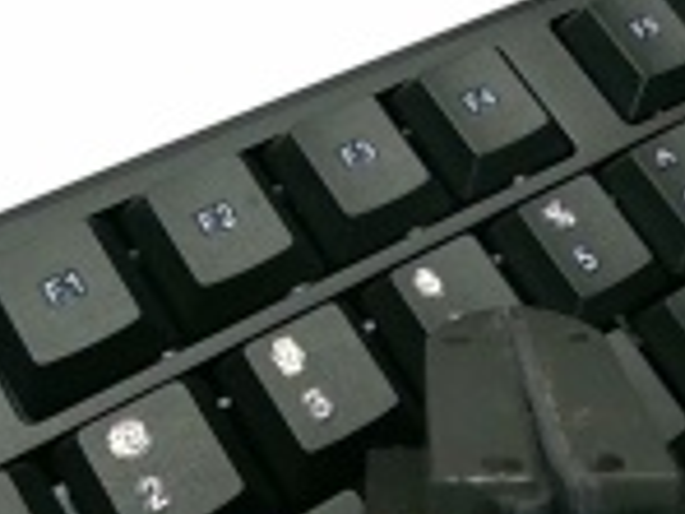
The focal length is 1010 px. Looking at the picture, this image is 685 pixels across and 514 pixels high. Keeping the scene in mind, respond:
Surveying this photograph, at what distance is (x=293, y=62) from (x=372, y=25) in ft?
0.05

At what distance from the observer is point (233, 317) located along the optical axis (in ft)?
0.38

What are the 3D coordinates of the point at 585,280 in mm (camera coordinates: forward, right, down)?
(119, 29, 3)

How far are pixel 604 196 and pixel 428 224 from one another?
23 mm

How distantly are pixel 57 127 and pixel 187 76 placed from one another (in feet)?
0.07

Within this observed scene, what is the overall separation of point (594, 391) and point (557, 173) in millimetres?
54

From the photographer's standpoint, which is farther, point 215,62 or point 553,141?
point 215,62

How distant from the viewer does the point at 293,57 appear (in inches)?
6.25

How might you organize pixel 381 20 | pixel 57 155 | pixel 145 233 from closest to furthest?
pixel 145 233
pixel 57 155
pixel 381 20

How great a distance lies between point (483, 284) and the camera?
117 mm

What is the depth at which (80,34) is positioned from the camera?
155mm

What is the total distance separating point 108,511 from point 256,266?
0.03m

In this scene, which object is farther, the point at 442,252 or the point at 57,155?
the point at 57,155

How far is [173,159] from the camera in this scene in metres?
0.12

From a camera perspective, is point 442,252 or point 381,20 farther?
point 381,20

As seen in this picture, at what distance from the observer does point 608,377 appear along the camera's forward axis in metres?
0.08

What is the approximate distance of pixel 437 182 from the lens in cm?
12.8

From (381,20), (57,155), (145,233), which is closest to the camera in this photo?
(145,233)

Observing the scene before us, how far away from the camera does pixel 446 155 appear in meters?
0.13

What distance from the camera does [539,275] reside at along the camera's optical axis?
0.12m

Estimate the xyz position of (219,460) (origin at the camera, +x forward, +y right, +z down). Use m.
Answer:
(0.103, -0.012, 0.021)

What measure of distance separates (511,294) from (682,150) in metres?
0.03

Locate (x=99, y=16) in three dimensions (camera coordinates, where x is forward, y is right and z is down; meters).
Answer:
(0.157, -0.036, -0.036)
